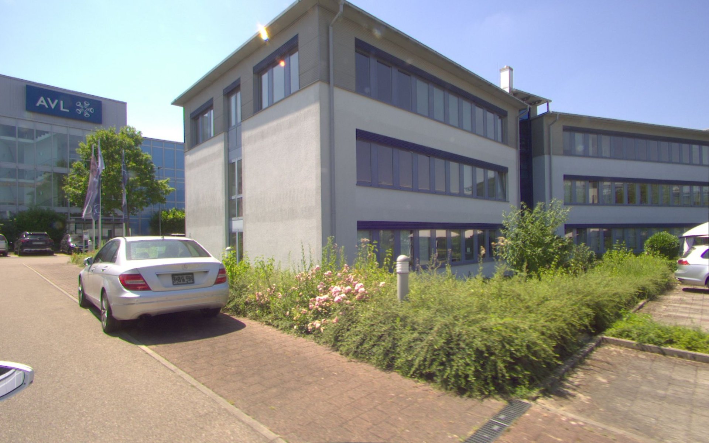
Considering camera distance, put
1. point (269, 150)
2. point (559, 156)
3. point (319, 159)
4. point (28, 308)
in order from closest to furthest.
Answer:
point (28, 308) → point (319, 159) → point (269, 150) → point (559, 156)

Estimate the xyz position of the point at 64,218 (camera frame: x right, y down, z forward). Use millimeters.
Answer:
(-25348, -808, 31642)

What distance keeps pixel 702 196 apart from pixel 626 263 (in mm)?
26364

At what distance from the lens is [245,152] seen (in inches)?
627

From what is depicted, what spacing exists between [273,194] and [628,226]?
25.7 metres

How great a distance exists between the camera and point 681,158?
2838 cm

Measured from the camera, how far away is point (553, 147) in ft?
78.8

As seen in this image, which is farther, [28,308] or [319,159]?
[319,159]

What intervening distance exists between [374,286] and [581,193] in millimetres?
25068

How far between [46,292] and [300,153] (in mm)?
8083

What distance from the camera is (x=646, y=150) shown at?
27107mm

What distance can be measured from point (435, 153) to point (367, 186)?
4.68 m

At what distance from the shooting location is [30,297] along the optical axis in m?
8.52

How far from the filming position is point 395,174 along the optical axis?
14715 millimetres

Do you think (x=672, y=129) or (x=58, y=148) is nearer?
(x=672, y=129)

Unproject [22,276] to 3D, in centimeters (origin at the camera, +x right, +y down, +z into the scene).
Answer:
(-1156, 161, 1261)

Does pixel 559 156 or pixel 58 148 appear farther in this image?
pixel 58 148

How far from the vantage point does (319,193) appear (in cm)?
1198

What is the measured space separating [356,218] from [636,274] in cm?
874

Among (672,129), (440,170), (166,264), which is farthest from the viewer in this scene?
(672,129)

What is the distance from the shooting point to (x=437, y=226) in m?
16.3

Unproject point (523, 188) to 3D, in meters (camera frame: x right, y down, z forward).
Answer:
(11.64, -2.63, 25.09)

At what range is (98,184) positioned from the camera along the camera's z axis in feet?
62.8
